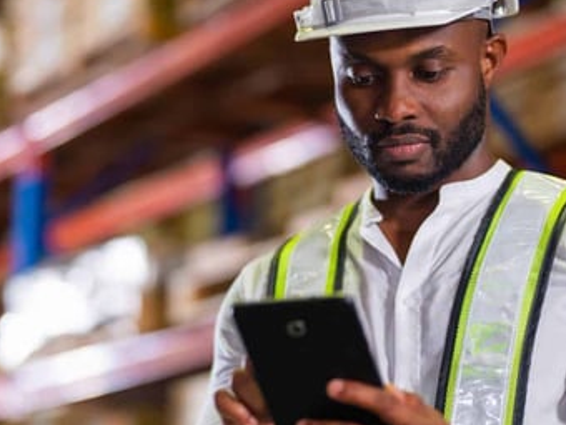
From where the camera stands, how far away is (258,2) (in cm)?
491

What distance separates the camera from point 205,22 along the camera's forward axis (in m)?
5.22

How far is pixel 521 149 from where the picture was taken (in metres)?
4.93

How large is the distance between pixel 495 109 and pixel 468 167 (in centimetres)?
315

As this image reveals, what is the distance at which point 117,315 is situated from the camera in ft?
18.5

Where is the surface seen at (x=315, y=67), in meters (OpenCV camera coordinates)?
(0.11, -0.51, 5.60)

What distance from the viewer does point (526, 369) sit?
5.16 feet

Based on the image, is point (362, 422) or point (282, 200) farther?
point (282, 200)

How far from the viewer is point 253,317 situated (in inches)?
56.5

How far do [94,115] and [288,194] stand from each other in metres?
2.18

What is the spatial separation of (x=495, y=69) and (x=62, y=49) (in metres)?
4.31

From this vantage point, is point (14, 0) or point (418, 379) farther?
point (14, 0)

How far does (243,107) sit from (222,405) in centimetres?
477

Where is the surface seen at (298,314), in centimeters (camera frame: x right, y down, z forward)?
(1, 9, 141)

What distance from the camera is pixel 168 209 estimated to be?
8.15 m

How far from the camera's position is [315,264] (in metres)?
1.81

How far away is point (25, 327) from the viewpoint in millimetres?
6092

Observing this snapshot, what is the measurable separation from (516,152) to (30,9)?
2073 mm

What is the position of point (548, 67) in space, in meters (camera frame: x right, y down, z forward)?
(1.03, -0.56, 6.23)

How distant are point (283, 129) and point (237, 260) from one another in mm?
2023

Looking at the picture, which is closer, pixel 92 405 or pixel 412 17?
pixel 412 17

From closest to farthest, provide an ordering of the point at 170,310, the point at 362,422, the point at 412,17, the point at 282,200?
the point at 362,422 → the point at 412,17 → the point at 170,310 → the point at 282,200

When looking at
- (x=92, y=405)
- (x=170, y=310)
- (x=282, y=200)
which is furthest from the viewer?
(x=282, y=200)
